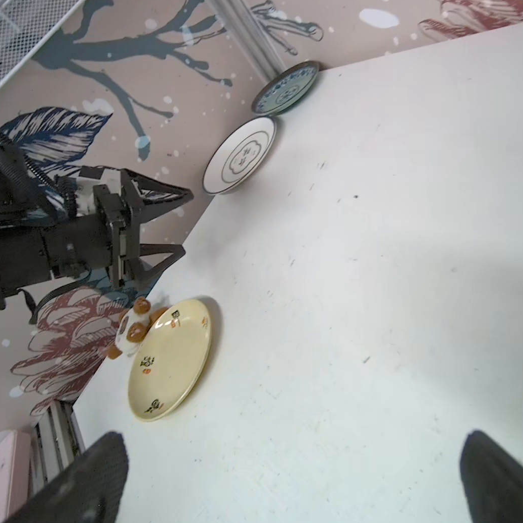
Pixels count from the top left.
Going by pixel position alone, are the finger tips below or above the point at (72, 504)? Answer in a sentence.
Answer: The finger tips appear above the point at (72, 504) in the photo.
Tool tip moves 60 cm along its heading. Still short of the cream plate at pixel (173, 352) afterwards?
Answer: No.
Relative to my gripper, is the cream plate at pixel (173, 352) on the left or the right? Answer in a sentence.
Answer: Relative to the gripper, the cream plate at pixel (173, 352) is on the left.
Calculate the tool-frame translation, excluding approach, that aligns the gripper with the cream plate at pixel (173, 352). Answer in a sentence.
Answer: Aligning the claw with the cream plate at pixel (173, 352) in the tool frame takes 16.1 cm to the left and 23.3 cm down.
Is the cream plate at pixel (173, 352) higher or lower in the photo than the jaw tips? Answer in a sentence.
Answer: In the photo, the cream plate at pixel (173, 352) appears higher than the jaw tips.
